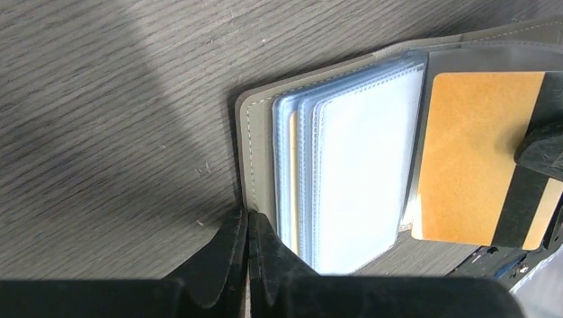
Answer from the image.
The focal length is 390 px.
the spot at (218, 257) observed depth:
94 mm
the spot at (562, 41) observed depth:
235 mm
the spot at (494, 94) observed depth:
148 mm
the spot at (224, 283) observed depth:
78 mm
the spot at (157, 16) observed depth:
102 mm
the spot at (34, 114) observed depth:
94 mm
